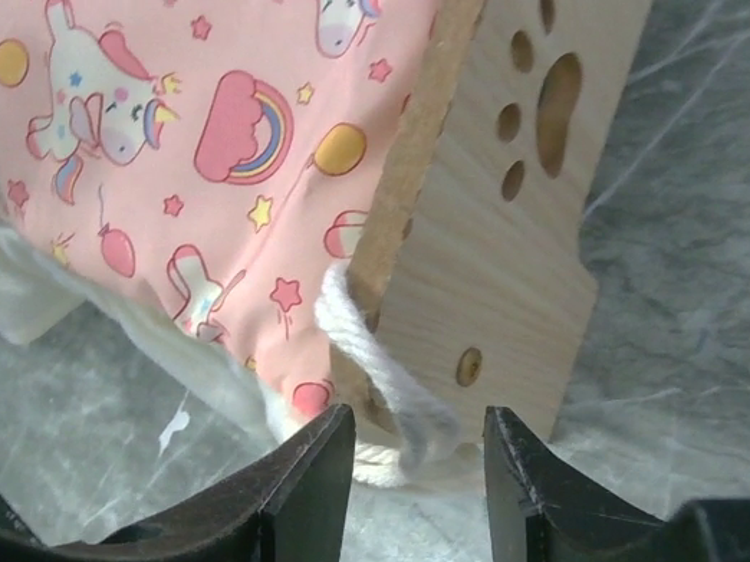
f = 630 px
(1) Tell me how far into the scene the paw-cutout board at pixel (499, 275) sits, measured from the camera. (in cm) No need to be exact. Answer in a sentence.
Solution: It's roughly 19 centimetres from the lens.
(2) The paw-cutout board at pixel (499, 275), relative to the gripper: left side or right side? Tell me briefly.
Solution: Right.
